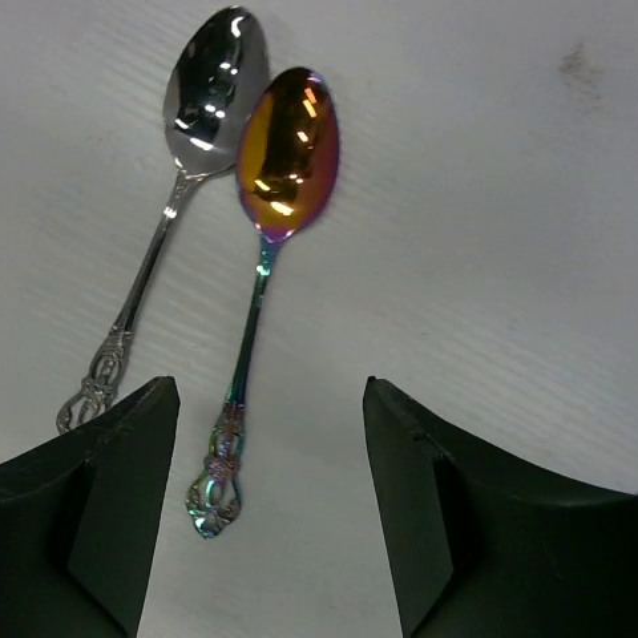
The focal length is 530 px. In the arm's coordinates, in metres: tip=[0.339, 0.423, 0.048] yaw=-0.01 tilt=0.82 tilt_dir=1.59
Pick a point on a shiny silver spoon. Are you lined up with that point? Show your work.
Shiny silver spoon: at (221, 76)
Spot straight below the gripper: (273, 371)
Error right in the picture ≈ -0.014 m
Error up in the picture ≈ 0.095 m
Picture right, in the arm's axes = (cos(yaw), sin(yaw)) = (cos(-0.01), sin(-0.01)) = (1.000, -0.010)
Picture up, in the arm's axes = (-sin(yaw), cos(yaw)) = (0.010, 1.000)
Move = error right × picture right + error up × picture up = -0.014 × (1.000, -0.010) + 0.095 × (0.010, 1.000) = (-0.013, 0.095) m
New position = tip + move = (0.339, 0.423) + (-0.013, 0.095) = (0.326, 0.518) m
Distance to move = √((-0.013)² + 0.095²) = 0.096 m
Lined up (within 0.02 m)? 0.096 ≥ 0.02, so no
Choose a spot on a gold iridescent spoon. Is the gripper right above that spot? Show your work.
Gold iridescent spoon: at (289, 146)
Spot straight below the gripper: (273, 371)
Error right in the picture ≈ 0.006 m
Error up in the picture ≈ 0.073 m
Picture right, in the arm's axes = (cos(yaw), sin(yaw)) = (cos(-0.01), sin(-0.01)) = (1.000, -0.010)
Picture up, in the arm's axes = (-sin(yaw), cos(yaw)) = (0.010, 1.000)
Move = error right × picture right + error up × picture up = 0.006 × (1.000, -0.010) + 0.073 × (0.010, 1.000) = (0.007, 0.073) m
New position = tip + move = (0.339, 0.423) + (0.007, 0.073) = (0.346, 0.496) m
Distance to move = √(0.007² + 0.073²) = 0.073 m
Lined up (within 0.02 m)? 0.073 ≥ 0.02, so no
